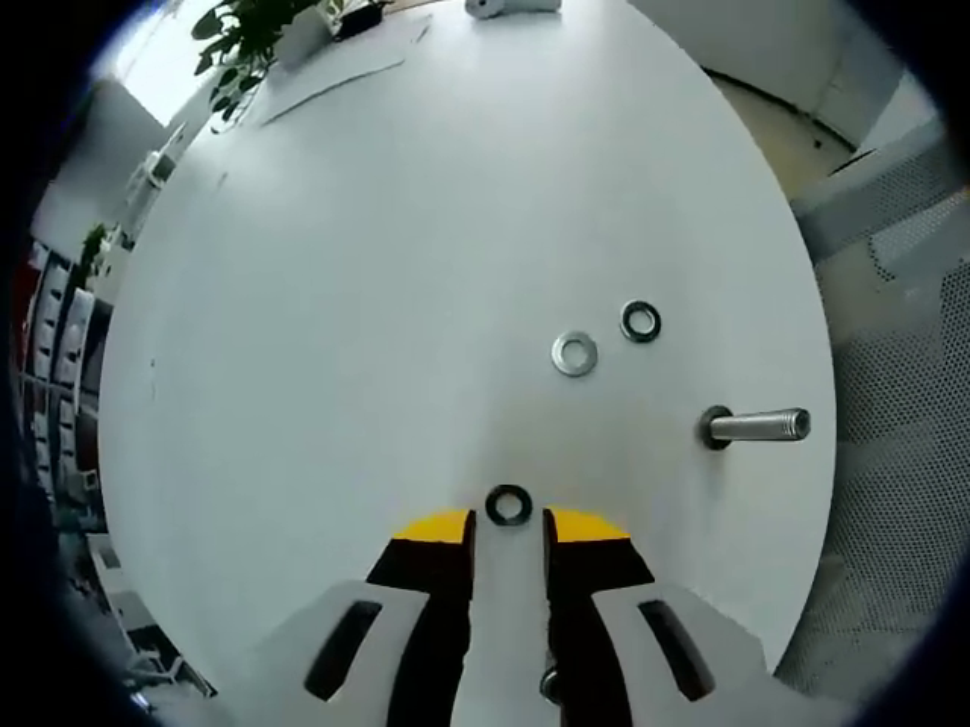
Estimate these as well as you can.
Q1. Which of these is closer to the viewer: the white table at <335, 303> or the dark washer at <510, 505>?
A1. The dark washer.

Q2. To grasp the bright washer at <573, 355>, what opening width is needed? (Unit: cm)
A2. 2.0 cm.

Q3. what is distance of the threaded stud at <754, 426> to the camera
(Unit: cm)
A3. 8.1 cm.

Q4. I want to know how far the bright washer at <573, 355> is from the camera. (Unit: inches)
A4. 5.3 in.

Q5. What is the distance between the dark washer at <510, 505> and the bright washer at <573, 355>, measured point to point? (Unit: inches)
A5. 2.7 in.

